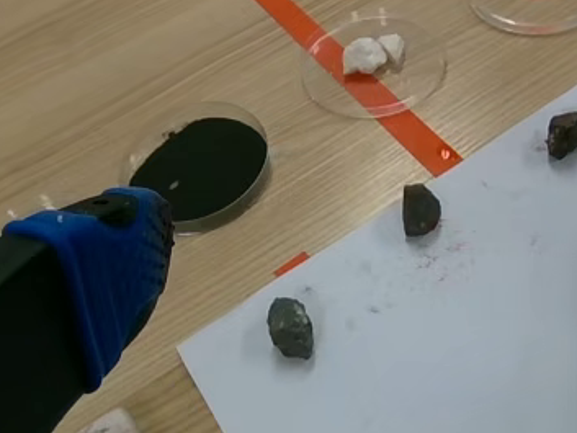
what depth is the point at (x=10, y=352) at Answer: It's roughly 8.2 centimeters from the lens.
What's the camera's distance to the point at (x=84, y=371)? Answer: Somewhere near 9.9 centimeters.
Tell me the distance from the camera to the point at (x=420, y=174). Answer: I'd estimate 35.0 centimeters.
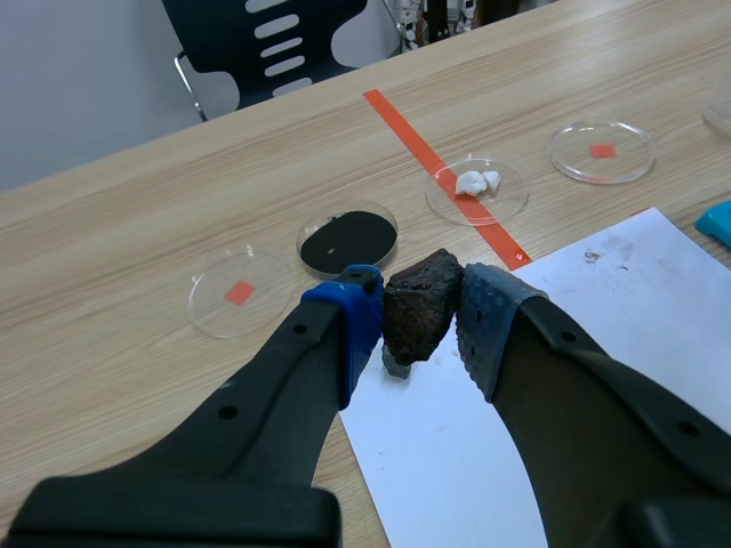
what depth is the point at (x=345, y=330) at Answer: It's roughly 11.8 centimeters from the lens.
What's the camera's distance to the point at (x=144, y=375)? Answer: Somewhere near 33.6 centimeters.
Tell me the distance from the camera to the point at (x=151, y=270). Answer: I'd estimate 40.5 centimeters.
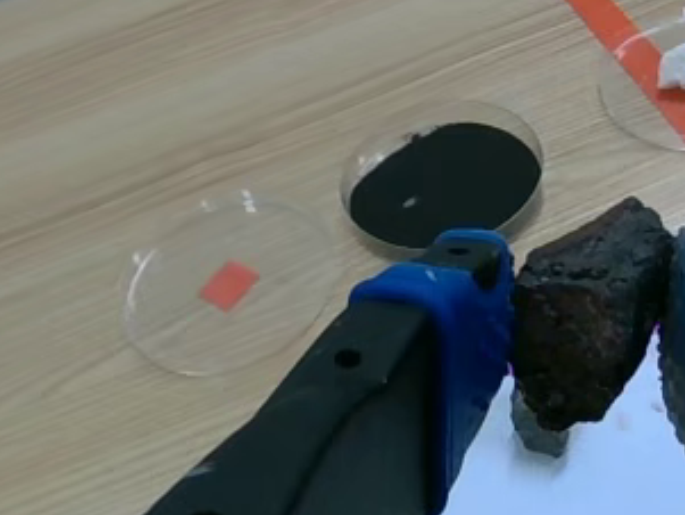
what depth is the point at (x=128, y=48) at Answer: It's roughly 51.6 centimeters from the lens.
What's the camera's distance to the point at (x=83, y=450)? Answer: Somewhere near 35.2 centimeters.
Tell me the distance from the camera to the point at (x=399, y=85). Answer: I'd estimate 44.1 centimeters.
